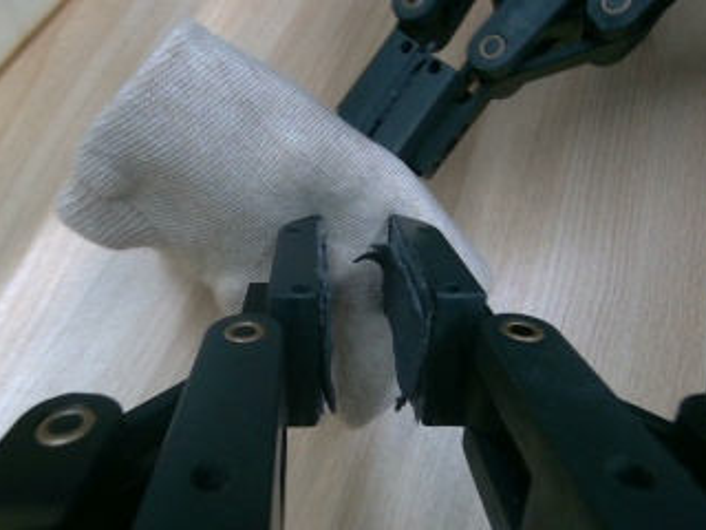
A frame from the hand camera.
| depth order point 592,486 vs point 402,506 - farther | point 402,506 |
| point 362,51 depth estimate (centimetres) | 16.9 |
| estimated 3D distance, point 682,361 to point 54,316 (centimetres) | 17.6 |
| depth of point 530,87 (centimetres) | 17.3 |
